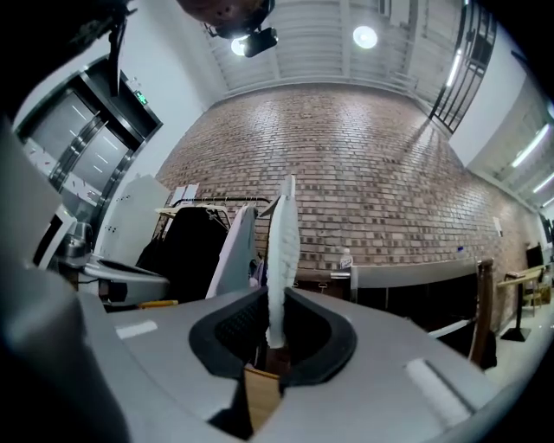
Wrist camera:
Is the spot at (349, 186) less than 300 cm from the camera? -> Yes
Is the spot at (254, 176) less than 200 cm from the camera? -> Yes
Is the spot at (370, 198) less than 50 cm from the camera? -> No
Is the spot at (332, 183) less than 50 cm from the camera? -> No
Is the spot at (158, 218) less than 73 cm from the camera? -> No
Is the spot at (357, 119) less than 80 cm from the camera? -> No
